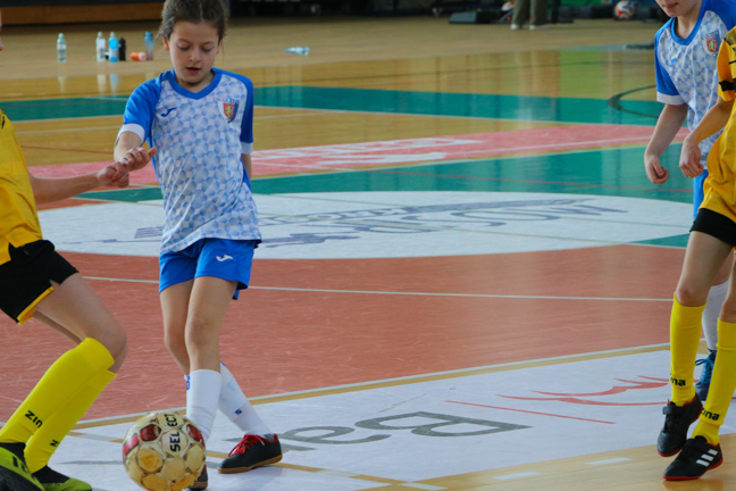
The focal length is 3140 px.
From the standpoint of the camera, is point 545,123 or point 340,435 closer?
point 340,435

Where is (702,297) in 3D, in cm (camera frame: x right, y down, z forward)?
(107, 17, 1005)

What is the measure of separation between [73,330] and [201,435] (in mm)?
525

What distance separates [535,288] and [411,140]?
48.3 feet

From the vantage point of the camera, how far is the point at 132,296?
653 inches

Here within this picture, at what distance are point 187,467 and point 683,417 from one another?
5.63 feet

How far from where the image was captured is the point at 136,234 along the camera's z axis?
68.5 ft

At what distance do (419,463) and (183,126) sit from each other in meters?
1.34

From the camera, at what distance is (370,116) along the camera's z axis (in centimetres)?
3589

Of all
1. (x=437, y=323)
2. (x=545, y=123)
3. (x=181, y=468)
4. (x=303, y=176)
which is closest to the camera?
(x=181, y=468)

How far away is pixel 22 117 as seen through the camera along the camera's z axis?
36.7 m

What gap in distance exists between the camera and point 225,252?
10066mm

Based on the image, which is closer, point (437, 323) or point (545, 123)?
point (437, 323)

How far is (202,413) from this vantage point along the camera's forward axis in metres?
9.88

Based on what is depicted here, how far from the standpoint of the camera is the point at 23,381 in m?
12.9

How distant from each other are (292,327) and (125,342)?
5162mm

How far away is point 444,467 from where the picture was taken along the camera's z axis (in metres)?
10.0

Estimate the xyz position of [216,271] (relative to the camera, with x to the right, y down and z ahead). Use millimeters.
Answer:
(-483, 81, 10011)

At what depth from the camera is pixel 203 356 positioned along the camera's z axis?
9.93m

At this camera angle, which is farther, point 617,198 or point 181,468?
point 617,198

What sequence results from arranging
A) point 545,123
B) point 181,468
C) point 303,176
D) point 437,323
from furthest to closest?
point 545,123, point 303,176, point 437,323, point 181,468

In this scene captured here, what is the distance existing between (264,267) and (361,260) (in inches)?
24.4

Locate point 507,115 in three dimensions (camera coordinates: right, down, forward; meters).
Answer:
(1.58, -1.48, 35.75)
